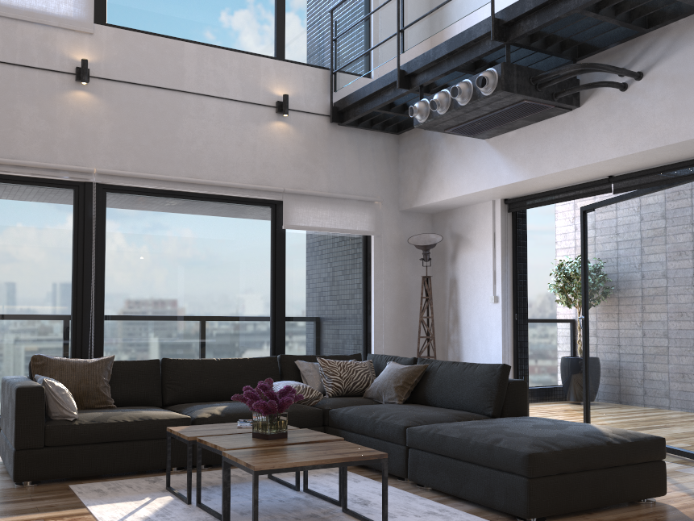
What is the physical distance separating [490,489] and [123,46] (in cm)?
439

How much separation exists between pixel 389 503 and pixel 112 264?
3114 mm

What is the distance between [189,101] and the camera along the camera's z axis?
599 cm

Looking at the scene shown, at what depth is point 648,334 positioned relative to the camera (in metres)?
5.68

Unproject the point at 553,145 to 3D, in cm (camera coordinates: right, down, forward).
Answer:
(151, -84, 530)

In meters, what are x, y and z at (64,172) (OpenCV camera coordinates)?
(-2.15, -0.67, 5.43)

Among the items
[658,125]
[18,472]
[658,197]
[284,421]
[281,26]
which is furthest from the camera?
[281,26]

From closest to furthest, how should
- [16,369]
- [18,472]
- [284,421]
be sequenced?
[284,421]
[18,472]
[16,369]

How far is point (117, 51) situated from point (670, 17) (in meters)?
4.00

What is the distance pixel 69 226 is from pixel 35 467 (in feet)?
6.86

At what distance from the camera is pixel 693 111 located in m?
4.35

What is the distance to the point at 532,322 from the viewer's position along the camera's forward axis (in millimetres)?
9234

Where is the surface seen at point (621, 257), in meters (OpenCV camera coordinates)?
(2.30, -0.02, 6.07)

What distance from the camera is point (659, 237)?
220 inches

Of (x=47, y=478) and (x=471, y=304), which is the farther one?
(x=471, y=304)

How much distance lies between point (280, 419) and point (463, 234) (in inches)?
141

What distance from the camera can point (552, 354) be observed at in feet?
30.9

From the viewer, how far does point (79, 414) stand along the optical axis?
4345 mm

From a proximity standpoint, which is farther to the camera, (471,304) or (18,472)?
(471,304)

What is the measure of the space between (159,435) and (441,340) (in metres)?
3.30

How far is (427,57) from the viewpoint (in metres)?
5.46

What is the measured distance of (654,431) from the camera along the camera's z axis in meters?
5.57

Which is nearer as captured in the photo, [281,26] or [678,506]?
[678,506]
